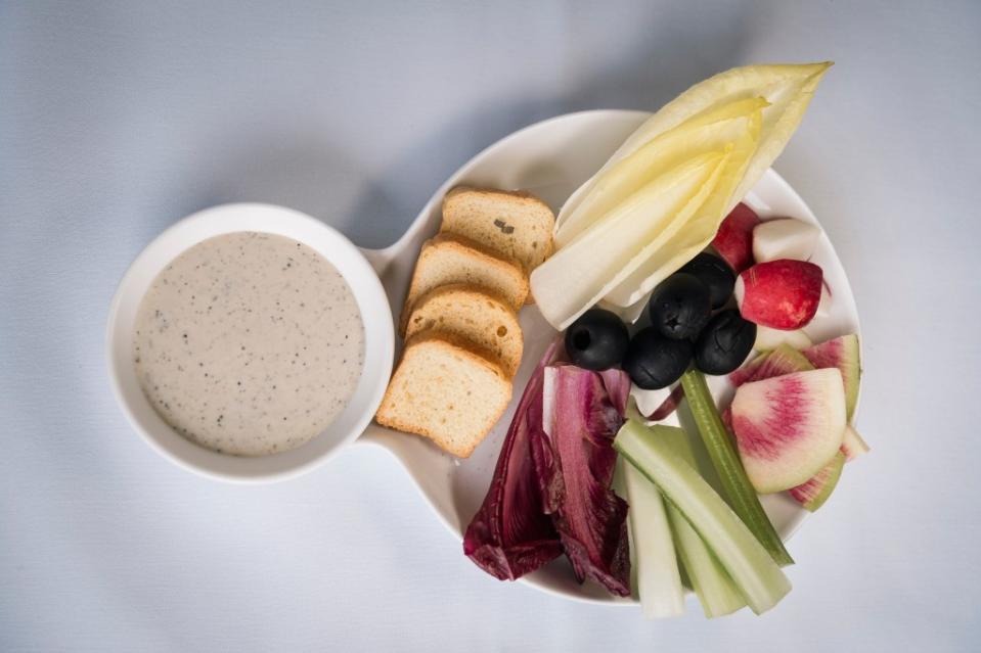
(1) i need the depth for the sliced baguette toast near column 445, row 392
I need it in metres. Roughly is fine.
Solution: It's 0.42m away.
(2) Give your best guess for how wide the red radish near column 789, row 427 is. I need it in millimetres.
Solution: Best guess: 49mm.
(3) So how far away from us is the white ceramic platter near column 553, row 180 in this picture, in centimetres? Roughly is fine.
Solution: About 45cm.
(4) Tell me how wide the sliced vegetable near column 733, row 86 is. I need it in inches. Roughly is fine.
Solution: Roughly 2in.
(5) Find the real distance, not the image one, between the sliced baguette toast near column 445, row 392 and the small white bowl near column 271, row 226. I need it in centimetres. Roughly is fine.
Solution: The distance is about 10cm.
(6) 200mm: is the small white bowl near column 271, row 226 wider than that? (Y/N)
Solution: N
